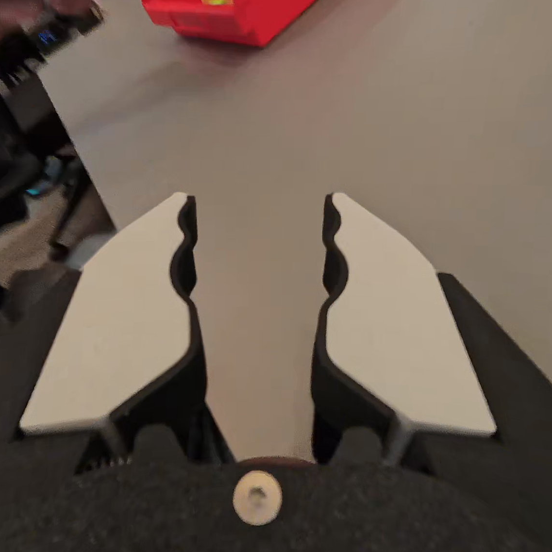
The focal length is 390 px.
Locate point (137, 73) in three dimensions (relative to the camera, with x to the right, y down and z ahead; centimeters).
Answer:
(-18.8, -27.5, 48.5)

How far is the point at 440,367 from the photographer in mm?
74

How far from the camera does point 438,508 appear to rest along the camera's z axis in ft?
0.18

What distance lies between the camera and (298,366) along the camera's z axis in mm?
206

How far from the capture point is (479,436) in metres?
0.07

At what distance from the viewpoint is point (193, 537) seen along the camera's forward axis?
0.163ft

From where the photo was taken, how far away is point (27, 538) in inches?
1.92

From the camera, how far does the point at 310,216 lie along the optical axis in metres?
0.25

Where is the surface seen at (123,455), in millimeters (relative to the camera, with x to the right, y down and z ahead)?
(-26, 29, 69)

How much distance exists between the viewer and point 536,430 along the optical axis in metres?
0.07

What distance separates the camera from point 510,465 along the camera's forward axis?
62 millimetres

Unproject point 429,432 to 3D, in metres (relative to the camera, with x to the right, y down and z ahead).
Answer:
(0.024, 0.023, 0.066)
